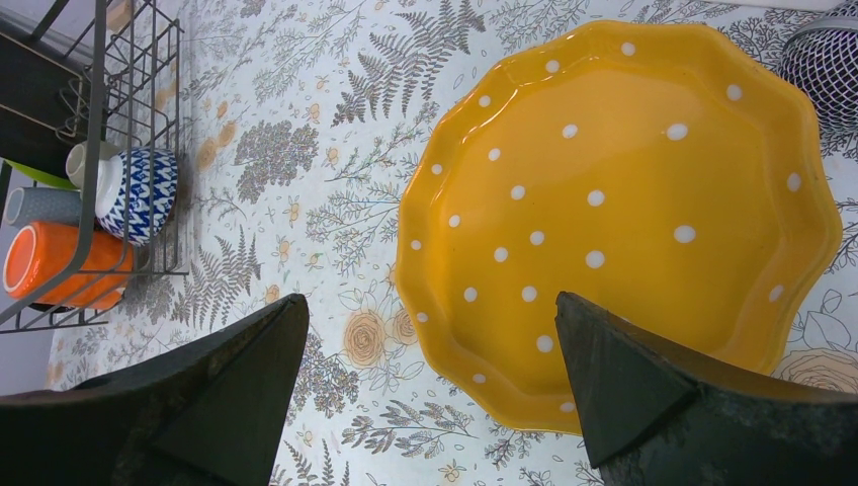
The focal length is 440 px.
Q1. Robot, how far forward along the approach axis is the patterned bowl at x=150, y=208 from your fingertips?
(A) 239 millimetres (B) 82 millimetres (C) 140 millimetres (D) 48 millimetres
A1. (A) 239 millimetres

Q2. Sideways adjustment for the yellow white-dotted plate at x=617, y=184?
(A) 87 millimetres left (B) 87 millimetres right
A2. (B) 87 millimetres right

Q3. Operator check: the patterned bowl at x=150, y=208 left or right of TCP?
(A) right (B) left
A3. (B) left

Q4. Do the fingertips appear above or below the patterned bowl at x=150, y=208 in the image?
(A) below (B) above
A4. (A) below

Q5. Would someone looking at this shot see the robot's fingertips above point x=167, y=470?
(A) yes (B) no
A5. (A) yes

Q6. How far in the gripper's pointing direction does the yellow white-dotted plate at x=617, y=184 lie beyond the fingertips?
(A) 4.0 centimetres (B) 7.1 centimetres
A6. (B) 7.1 centimetres

